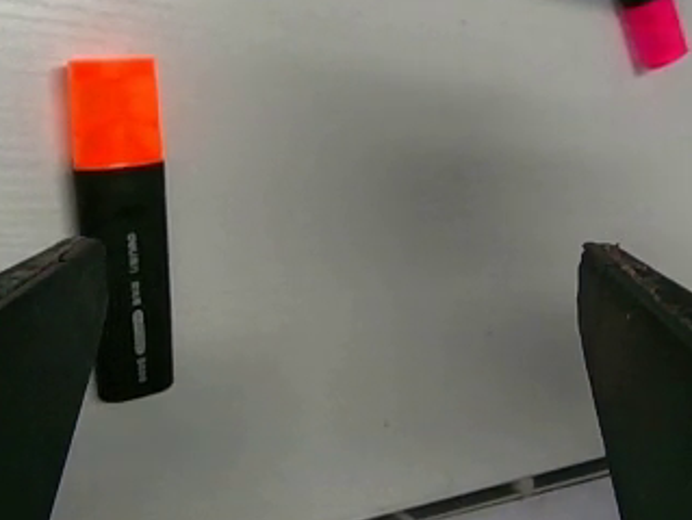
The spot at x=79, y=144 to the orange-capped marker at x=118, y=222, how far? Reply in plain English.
It comes to 2.6 cm.
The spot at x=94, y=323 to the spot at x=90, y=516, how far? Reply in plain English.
It comes to 15.1 cm.
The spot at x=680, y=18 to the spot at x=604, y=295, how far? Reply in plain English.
It comes to 33.0 cm.
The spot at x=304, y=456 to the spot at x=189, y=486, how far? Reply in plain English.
It comes to 4.5 cm.
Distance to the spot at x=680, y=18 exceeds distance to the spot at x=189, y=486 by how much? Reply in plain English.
11.3 cm, approximately.
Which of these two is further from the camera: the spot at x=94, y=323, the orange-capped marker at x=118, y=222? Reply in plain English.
It's the orange-capped marker at x=118, y=222.
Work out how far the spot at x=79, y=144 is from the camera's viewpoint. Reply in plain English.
Depth: 24.9 cm.
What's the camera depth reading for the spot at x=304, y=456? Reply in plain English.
Its depth is about 32.1 cm.
